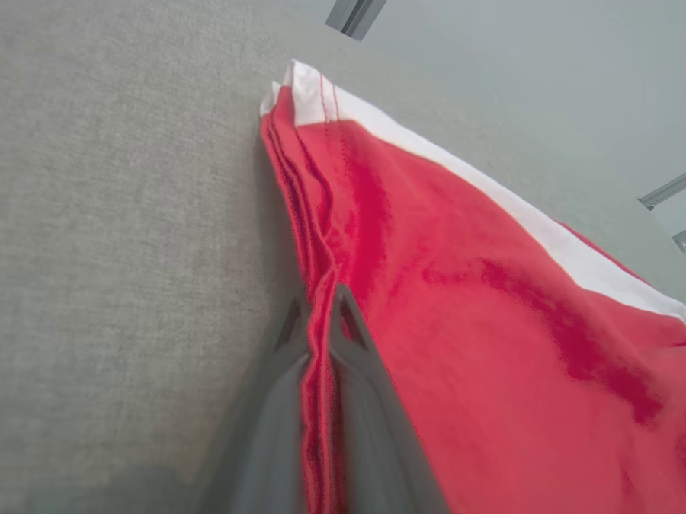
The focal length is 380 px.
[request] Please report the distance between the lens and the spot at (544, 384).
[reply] 5.3 inches
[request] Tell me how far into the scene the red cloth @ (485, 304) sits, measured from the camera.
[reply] 5.4 inches
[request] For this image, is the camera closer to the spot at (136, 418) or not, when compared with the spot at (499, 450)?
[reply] yes
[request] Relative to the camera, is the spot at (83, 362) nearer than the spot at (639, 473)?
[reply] yes
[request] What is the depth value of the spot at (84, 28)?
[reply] 5.1 inches
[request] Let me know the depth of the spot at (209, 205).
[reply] 4.7 inches
